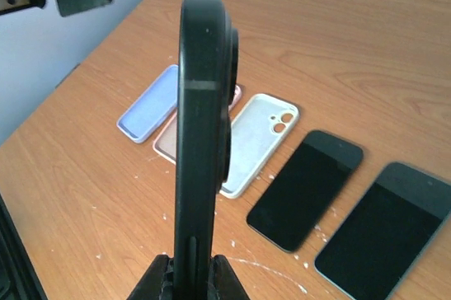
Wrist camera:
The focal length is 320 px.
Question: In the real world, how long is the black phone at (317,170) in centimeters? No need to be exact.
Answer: 15 cm

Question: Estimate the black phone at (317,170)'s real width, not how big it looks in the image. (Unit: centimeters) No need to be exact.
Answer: 7 cm

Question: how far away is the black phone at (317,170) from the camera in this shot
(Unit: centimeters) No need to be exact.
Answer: 38 cm

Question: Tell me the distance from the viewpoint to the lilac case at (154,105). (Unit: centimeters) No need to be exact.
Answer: 55 cm

